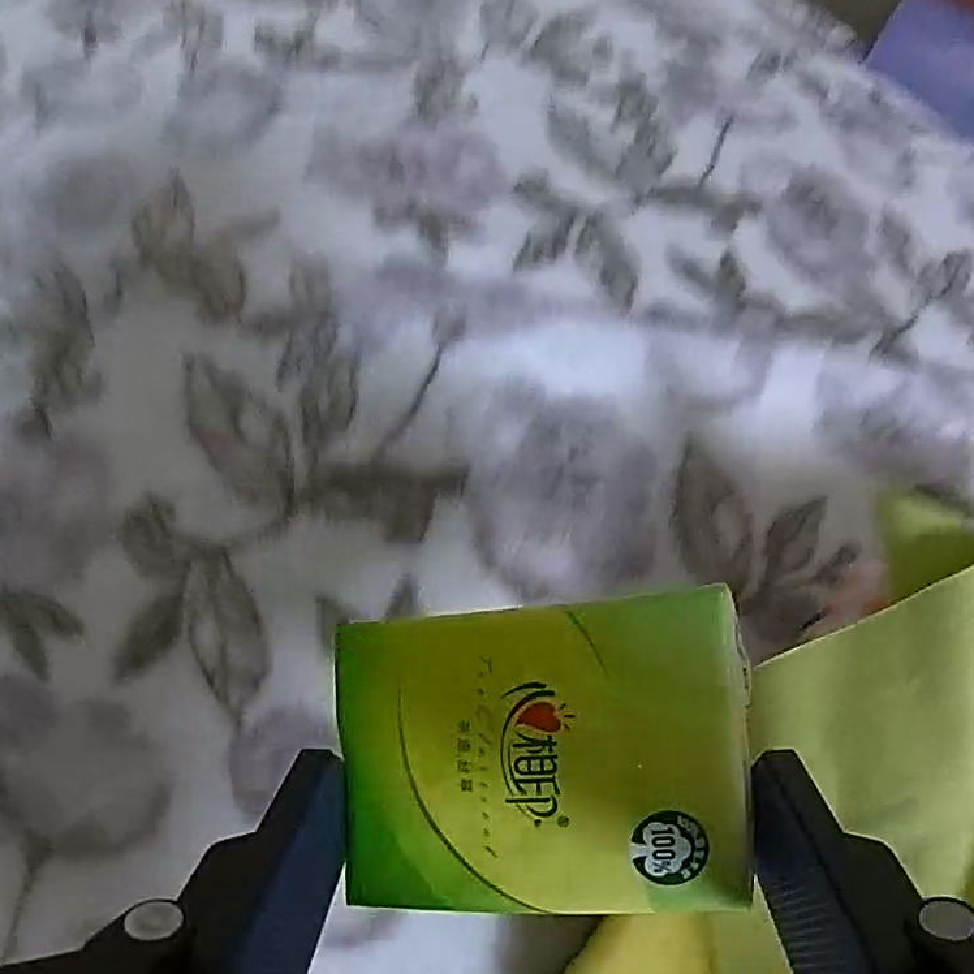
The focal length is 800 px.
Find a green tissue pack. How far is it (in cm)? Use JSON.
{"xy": [541, 754], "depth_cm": 10.6}
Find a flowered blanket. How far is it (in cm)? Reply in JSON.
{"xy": [22, 396], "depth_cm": 20.5}
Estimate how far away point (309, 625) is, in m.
0.203
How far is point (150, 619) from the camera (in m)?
0.194
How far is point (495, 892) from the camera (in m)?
0.103
